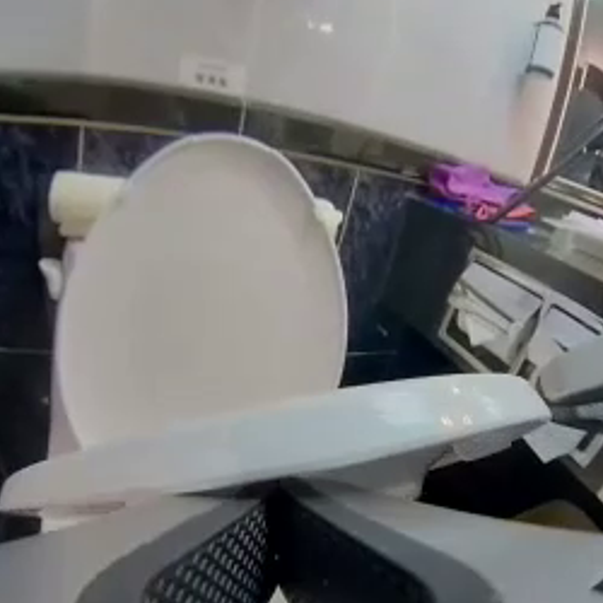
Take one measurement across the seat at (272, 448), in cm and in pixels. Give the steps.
Physical span ≈ 2.1 cm
Opposite edges: (267, 403), (277, 480)
Span in the image = √((277 - 267)² + (480 - 403)²) = 78 px
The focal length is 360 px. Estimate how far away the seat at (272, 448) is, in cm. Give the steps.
Distance = focal length · physical span / span in the image = 360 · 2.1 / 78 = 9.7 cm
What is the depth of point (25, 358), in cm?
60.5
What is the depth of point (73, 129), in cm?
47.3
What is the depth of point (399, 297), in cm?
71.9
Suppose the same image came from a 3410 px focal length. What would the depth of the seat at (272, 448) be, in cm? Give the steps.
Distance = focal length · physical span / span in the image = 3410 · 2.1 / 78 = 91.8 cm
